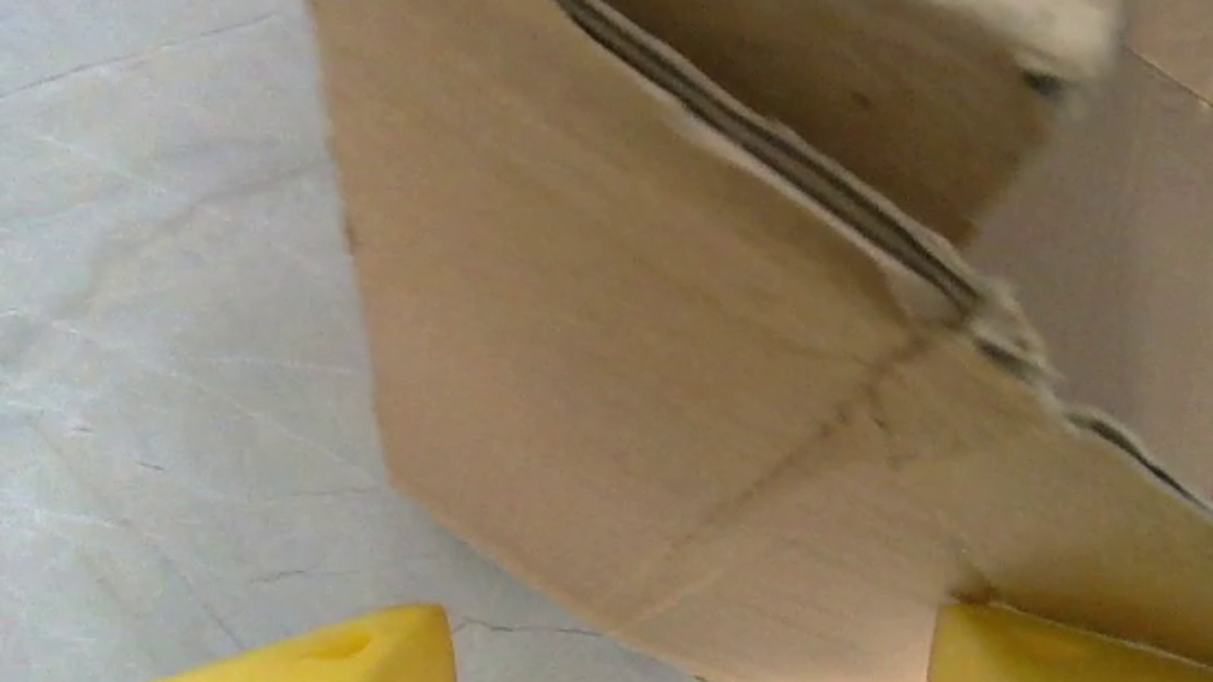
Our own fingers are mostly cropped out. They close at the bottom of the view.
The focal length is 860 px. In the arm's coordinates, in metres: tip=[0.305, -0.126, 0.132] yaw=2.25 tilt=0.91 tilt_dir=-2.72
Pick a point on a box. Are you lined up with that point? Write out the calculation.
Box: pixel (774, 370)
Spot straight below the gripper: (531, 679)
Offset right in the picture ≈ -0.002 m
Offset up in the picture ≈ 0.022 m
Picture right, in the arm's axes = (cos(yaw), sin(yaw)) = (cos(2.25), sin(2.25)) = (-0.628, 0.778)
Picture up, in the arm's axes = (-sin(yaw), cos(yaw)) = (-0.778, -0.628)
Move = offset right * picture right + offset up * picture up = -0.002 * (-0.628, 0.778) + 0.022 * (-0.778, -0.628) = (-0.016, -0.015) m
Target = tip + move = (0.305, -0.126) + (-0.016, -0.015) = (0.289, -0.141) m
Length of the move = sqrt((-0.016)^2 + (-0.015)^2) = 0.022 m
Lined up (within 0.02 m)? 0.022 >= 0.02, so no
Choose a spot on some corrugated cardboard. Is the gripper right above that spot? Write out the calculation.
Corrugated cardboard: pixel (696, 379)
Spot straight below the gripper: (531, 679)
Offset right in the picture ≈ -0.006 m, after correcting for the viewing angle (in raw pixels, the point is right of the landing spot)
Offset up in the picture ≈ 0.024 m
Picture right, in the arm's axes = (cos(yaw), sin(yaw)) = (cos(2.25), sin(2.25)) = (-0.628, 0.778)
Picture up, in the arm's axes = (-sin(yaw), cos(yaw)) = (-0.778, -0.628)
Move = offset right * picture right + offset up * picture up = -0.006 * (-0.628, 0.778) + 0.024 * (-0.778, -0.628) = (-0.015, -0.020) m
Target = tip + move = (0.305, -0.126) + (-0.015, -0.020) = (0.290, -0.146) m
Length of the move = sqrt((-0.015)^2 + (-0.020)^2) = 0.025 m
Lined up (within 0.02 m)? 0.025 >= 0.02, so no
